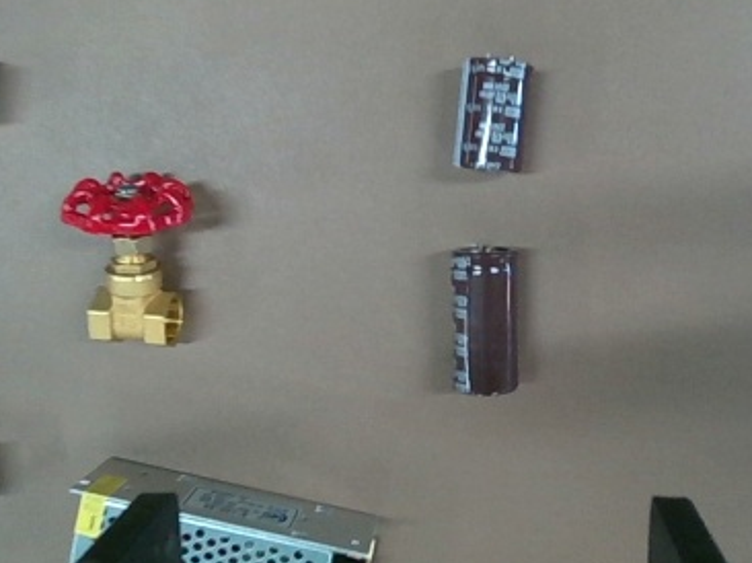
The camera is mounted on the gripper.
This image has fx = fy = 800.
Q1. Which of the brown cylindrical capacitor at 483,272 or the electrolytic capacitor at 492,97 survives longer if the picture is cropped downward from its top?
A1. the brown cylindrical capacitor

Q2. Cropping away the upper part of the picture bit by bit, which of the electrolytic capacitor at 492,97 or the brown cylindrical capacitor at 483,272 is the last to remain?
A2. the brown cylindrical capacitor

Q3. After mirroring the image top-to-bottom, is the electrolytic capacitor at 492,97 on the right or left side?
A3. right

